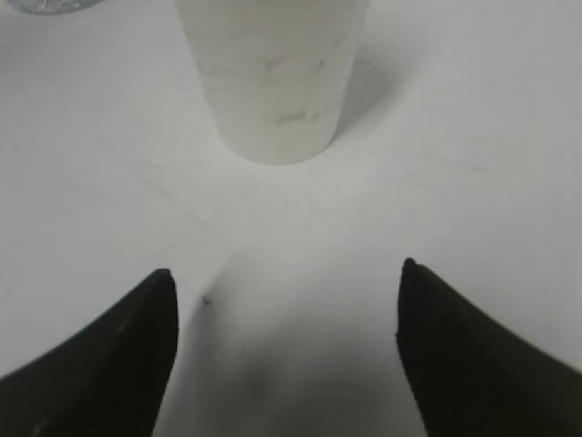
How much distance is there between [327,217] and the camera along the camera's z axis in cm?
17.3

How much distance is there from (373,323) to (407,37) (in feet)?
0.560

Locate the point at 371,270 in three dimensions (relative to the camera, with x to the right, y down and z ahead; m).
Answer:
(0.028, 0.025, 0.159)

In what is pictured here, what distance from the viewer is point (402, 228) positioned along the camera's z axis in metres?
0.171

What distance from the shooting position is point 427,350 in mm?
102

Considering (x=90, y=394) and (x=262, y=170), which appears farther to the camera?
(x=262, y=170)

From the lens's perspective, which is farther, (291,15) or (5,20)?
(5,20)

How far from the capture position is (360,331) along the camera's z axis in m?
0.145

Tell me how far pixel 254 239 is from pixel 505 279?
3.56 inches

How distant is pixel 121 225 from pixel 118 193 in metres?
0.016

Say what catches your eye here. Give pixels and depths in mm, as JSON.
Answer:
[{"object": "cup", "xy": [274, 82], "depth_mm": 141}]

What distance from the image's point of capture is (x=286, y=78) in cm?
14.0

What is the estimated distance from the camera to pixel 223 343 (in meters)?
0.142

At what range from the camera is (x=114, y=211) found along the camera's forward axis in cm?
17.3

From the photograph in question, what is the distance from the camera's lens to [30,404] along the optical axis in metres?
0.065

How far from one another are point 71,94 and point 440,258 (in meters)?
0.180

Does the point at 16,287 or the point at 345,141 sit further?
the point at 345,141

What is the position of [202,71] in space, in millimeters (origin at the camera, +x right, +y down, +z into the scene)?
(-31, -45, 153)
